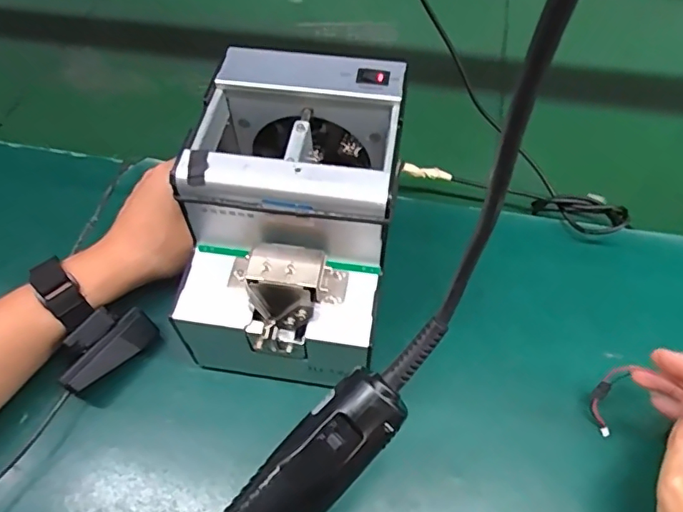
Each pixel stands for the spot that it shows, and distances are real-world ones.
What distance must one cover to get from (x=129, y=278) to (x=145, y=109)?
0.40 metres

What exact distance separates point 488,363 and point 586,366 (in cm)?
7.0

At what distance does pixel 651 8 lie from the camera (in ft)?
2.18

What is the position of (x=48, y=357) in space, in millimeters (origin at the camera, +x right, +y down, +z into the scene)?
(-202, 70, 369)

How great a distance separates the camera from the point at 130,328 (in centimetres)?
38.4

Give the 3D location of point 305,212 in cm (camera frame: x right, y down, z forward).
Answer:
(-2.1, -2.5, 31.0)

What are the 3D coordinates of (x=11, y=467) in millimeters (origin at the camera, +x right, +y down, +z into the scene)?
(-217, 138, 351)

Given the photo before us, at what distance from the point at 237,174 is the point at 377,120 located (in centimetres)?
10.4

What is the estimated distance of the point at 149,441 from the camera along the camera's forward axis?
368 mm

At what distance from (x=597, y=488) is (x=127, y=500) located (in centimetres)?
30.3

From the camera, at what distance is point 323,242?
334 mm

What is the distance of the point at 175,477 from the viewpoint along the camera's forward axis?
36.0 cm

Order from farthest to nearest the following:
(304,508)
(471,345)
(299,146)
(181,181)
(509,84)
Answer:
(509,84) > (471,345) > (299,146) > (181,181) > (304,508)

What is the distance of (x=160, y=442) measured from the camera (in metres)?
0.37

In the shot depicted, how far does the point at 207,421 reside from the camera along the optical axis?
0.38 metres

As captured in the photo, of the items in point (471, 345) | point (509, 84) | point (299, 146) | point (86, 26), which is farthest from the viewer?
point (86, 26)

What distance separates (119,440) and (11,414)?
7.9 cm

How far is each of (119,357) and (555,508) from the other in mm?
307

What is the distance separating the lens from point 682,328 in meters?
0.41

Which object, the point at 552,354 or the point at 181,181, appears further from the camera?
the point at 552,354

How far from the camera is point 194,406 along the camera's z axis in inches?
14.96

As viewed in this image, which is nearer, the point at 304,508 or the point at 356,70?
the point at 304,508

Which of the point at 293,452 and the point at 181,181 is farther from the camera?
the point at 181,181
